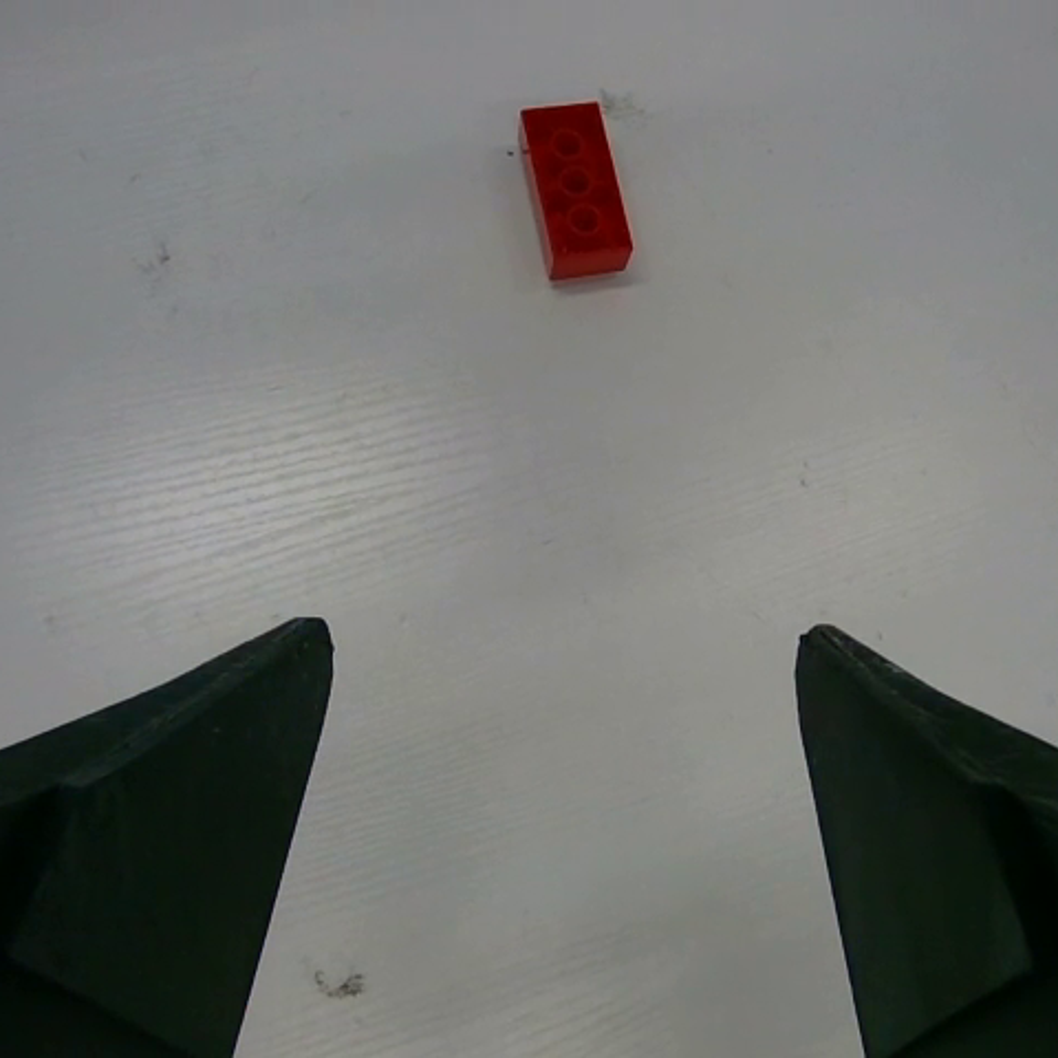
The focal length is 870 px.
Give the true size of the red lego at (569, 170) along its longest axis. Give it in cm. Format: JSON

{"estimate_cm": 6.7}

How broad is the red lego at (569, 170), in cm? Format: JSON

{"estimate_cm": 3.4}

Guess how far the red lego at (569, 170) is from the lens. Give it in cm. Format: JSON

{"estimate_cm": 33.0}

